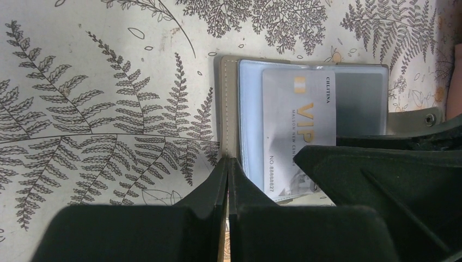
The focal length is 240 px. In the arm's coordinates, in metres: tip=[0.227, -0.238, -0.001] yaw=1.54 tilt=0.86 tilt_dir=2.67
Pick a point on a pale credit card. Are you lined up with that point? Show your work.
Pale credit card: at (299, 90)
Where the gripper would land if lowered straight down: (225, 161)
Offset right in the picture ≈ 0.051 m
Offset up in the picture ≈ 0.047 m
Picture right, in the arm's axes = (cos(yaw), sin(yaw)) = (cos(1.54), sin(1.54)) = (0.031, 1.000)
Picture up, in the arm's axes = (-sin(yaw), cos(yaw)) = (-1.000, 0.031)
Move = offset right × picture right + offset up × picture up = 0.051 × (0.031, 1.000) + 0.047 × (-1.000, 0.031) = (-0.045, 0.052) m
Target = tip + move = (0.227, -0.238) + (-0.045, 0.052) = (0.182, -0.186) m
Length of the move = √((-0.045)² + 0.052²) = 0.069 m
Lined up (within 0.02 m)? 0.069 ≥ 0.02, so no
